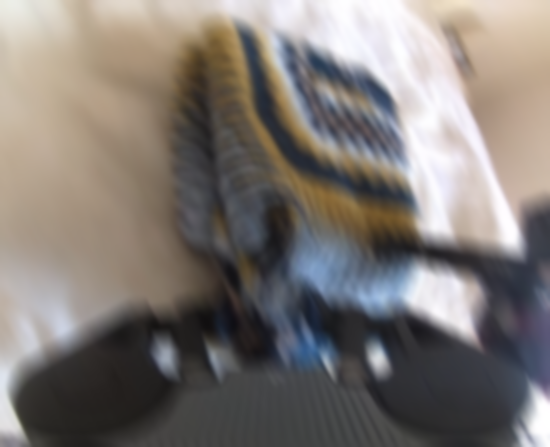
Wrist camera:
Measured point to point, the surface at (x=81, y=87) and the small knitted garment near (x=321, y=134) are 0.155 m apart.
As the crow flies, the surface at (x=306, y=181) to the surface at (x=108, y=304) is 0.126 m.
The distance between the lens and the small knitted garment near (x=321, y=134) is 0.166 m.
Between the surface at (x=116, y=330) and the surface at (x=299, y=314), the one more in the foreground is the surface at (x=116, y=330).
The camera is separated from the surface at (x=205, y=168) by 0.135 m.
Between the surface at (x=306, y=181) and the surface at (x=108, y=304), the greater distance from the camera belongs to the surface at (x=306, y=181).
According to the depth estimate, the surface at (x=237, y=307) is 0.116 m from the camera.
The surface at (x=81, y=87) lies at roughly 0.111 m from the camera.
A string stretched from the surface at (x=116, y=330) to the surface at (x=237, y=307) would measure 0.056 m.
